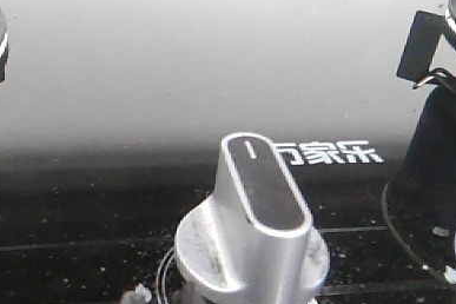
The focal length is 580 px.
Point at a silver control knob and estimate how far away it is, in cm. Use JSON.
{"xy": [251, 251], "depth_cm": 14.2}
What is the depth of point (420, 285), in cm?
17.6
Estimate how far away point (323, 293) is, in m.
0.17
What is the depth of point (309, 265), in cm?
15.2
